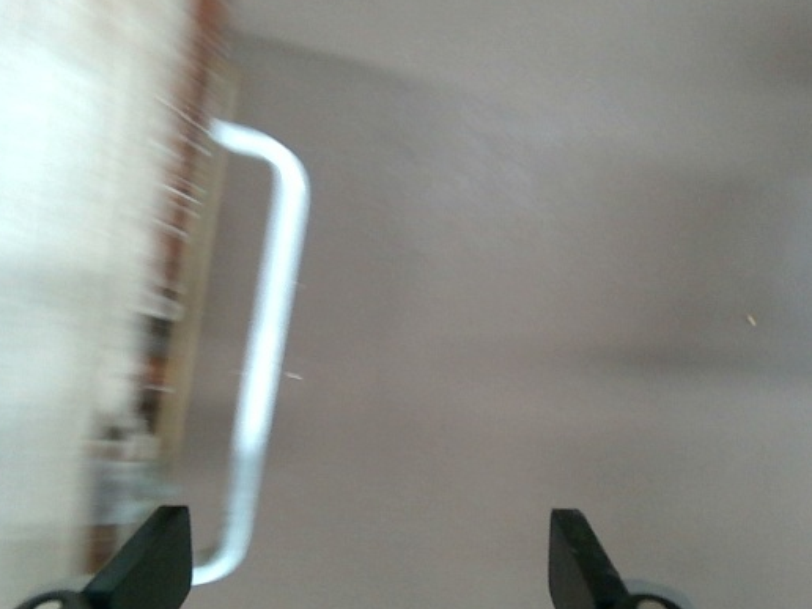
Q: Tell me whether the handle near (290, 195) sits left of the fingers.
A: Yes
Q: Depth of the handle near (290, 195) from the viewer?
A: About 34.9 centimetres.
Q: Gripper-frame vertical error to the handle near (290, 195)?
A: Just 11.3 centimetres up.
